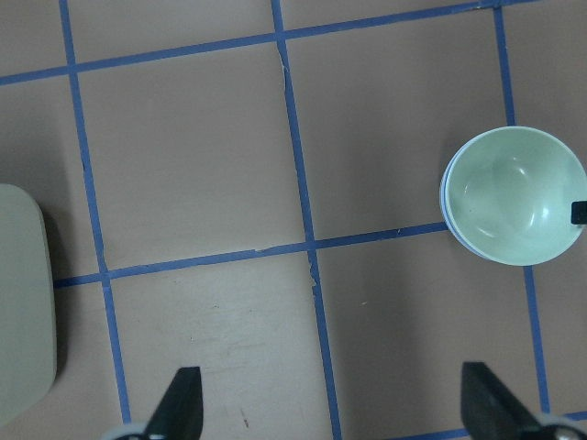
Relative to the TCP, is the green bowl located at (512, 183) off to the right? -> yes
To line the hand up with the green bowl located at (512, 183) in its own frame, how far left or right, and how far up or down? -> 8.7 in to the right; 2.5 in up.
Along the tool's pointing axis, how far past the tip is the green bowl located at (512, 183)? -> 12.4 in.
